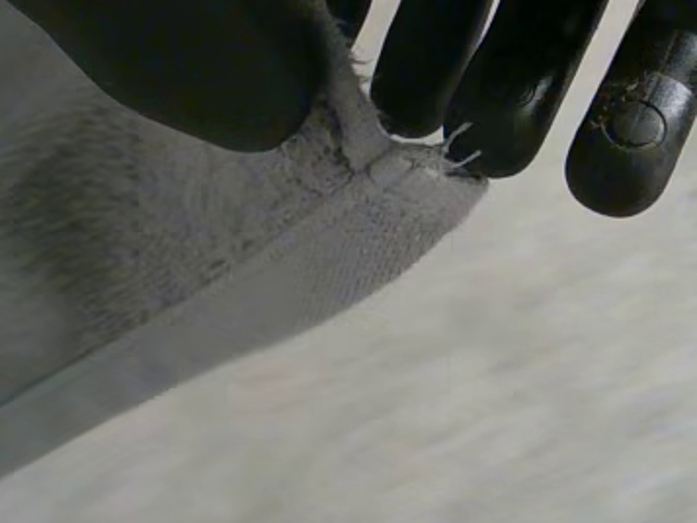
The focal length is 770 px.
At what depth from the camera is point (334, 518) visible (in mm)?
560

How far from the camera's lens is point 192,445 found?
542 millimetres

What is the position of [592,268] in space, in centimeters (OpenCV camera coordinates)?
(19.7, 0.5, 61.5)

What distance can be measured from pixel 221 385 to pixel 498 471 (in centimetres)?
22.2

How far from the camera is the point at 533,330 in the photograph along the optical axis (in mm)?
605

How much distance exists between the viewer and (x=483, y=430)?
0.593 metres

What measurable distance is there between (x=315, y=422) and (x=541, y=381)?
18.2 cm

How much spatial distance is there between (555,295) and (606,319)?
0.049 meters

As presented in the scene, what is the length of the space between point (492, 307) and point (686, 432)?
0.200 metres

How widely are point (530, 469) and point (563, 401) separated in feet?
0.192

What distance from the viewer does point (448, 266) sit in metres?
0.593

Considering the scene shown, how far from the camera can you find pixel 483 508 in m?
0.591

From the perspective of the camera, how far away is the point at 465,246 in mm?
598

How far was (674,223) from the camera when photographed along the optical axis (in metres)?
0.629

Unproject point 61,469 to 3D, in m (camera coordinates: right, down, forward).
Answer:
(-0.186, 0.134, 0.521)

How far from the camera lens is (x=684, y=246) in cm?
63.0

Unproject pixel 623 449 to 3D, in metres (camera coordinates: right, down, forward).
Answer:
(0.221, 0.151, 0.623)
